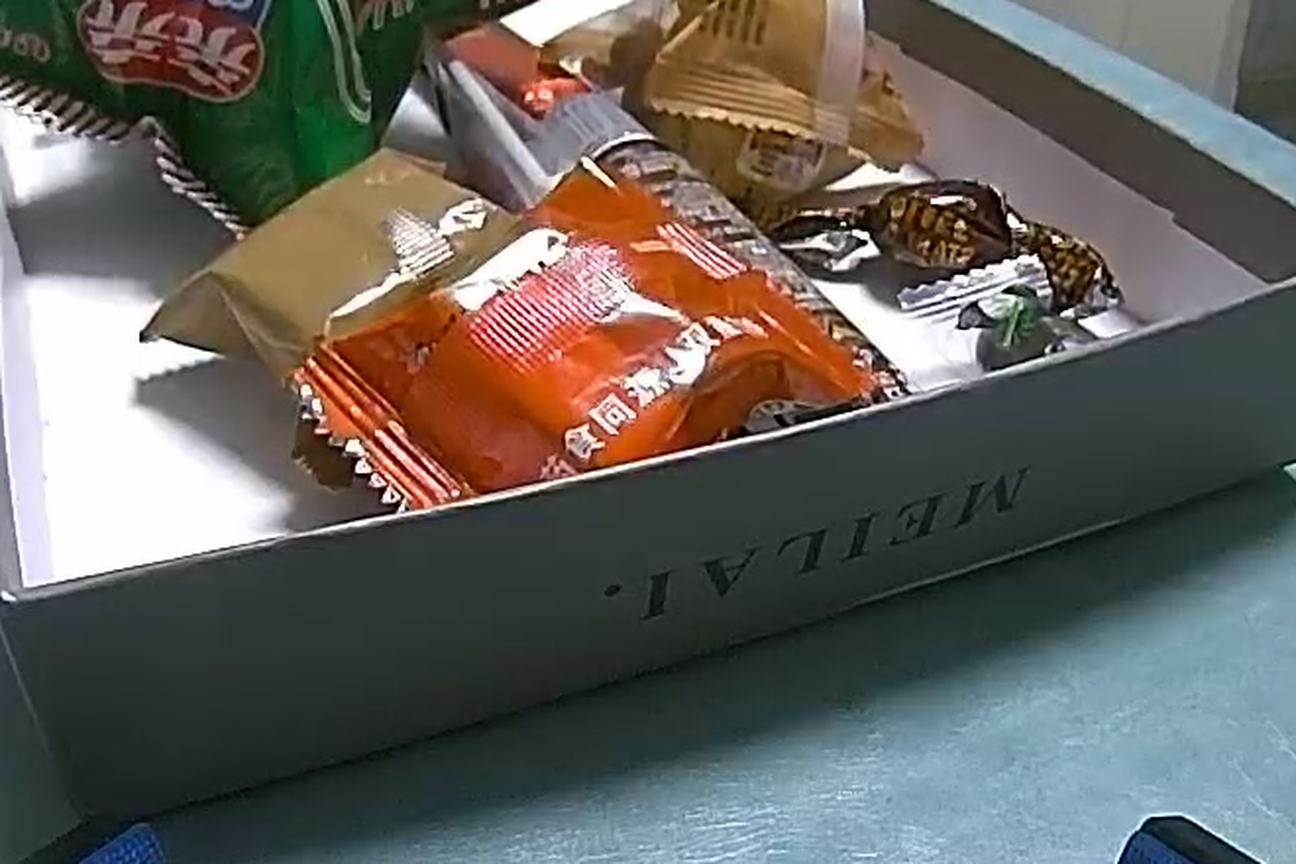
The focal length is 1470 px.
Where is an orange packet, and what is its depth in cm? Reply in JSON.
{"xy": [611, 338], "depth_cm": 19.0}
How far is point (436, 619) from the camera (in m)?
0.158
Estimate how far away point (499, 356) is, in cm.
18.8
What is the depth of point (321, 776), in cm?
16.8
